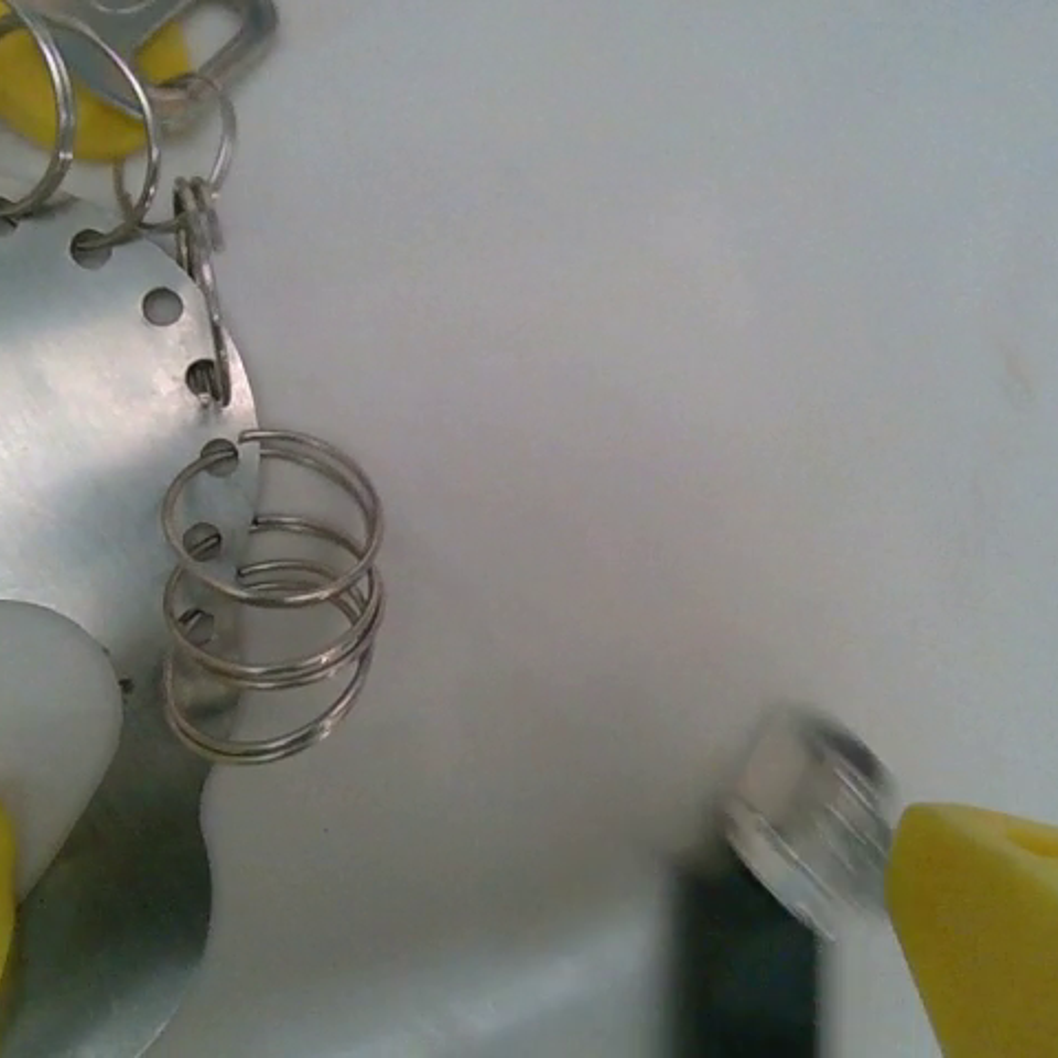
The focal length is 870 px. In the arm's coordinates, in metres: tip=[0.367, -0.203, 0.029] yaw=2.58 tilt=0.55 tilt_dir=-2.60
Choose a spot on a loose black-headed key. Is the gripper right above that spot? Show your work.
Loose black-headed key: at (757, 970)
Where the gripper would land: (433, 819)
Offset right in the picture ~ 0.045 m
Offset up in the picture ~ -0.024 m
Picture right, in the arm's axes = (cos(yaw), sin(yaw)) = (cos(2.58), sin(2.58)) = (-0.846, 0.533)
Picture up, in the arm's axes = (-sin(yaw), cos(yaw)) = (-0.533, -0.846)
Move = offset right * picture right + offset up * picture up = 0.045 * (-0.846, 0.533) + (-0.024) * (-0.533, -0.846) = (-0.025, 0.044) m
Target = tip + move = (0.367, -0.203) + (-0.025, 0.044) = (0.342, -0.159) m
Length of the move = sqrt((-0.025)**2 + 0.044**2) = 0.051 m
Lined up (within 0.02 m)? 0.051 >= 0.02, so no
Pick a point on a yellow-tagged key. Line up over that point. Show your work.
Yellow-tagged key: at (117, 128)
Where the gripper would land: (433, 819)
Offset right in the picture ~ -0.035 m
Offset up in the picture ~ 0.080 m
Picture right, in the arm's axes = (cos(yaw), sin(yaw)) = (cos(2.58), sin(2.58)) = (-0.846, 0.533)
Picture up, in the arm's axes = (-sin(yaw), cos(yaw)) = (-0.533, -0.846)
Move = offset right * picture right + offset up * picture up = -0.035 * (-0.846, 0.533) + 0.080 * (-0.533, -0.846) = (-0.013, -0.086) m
Target = tip + move = (0.367, -0.203) + (-0.013, -0.086) = (0.354, -0.289) m
Length of the move = sqrt((-0.013)**2 + (-0.086)**2) = 0.087 m
Lined up before the move (within 0.02 m)? 0.087 >= 0.02, so no
